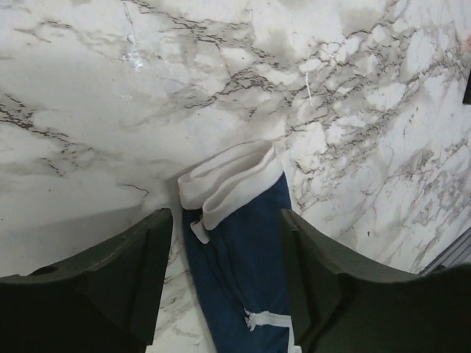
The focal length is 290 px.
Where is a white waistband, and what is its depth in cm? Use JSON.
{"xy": [228, 180], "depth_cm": 17.1}
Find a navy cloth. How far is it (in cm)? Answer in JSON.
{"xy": [238, 272], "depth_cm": 18.7}
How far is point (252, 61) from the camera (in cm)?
17.9
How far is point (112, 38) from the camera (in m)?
0.13
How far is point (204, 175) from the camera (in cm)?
17.0
